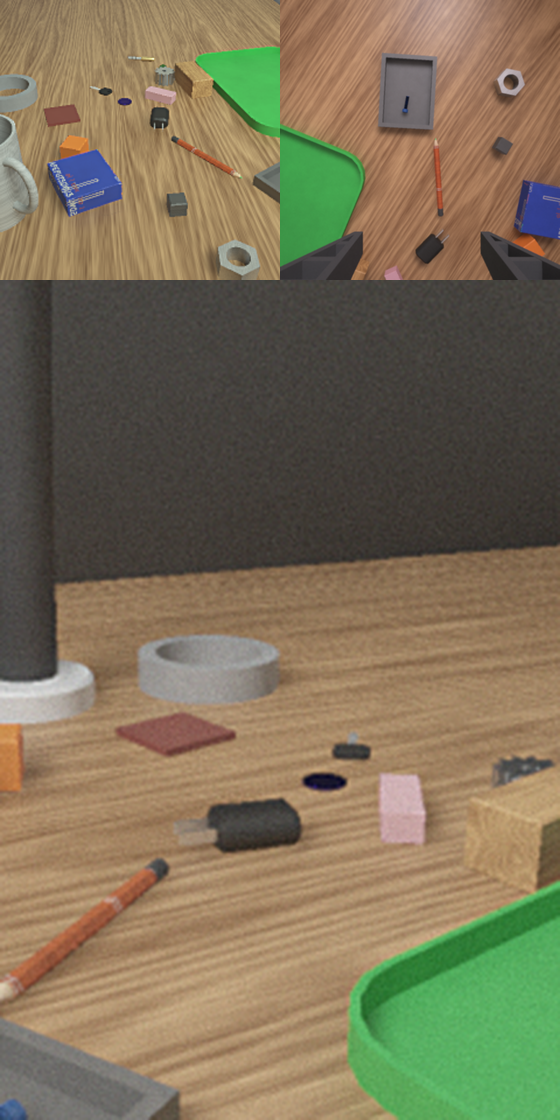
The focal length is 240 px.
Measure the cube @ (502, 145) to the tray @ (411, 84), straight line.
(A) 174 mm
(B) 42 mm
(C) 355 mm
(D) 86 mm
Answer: (A) 174 mm
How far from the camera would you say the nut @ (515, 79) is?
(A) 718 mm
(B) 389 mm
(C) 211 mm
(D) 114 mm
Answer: (B) 389 mm
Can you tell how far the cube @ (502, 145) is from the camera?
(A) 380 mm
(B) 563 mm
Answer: (A) 380 mm
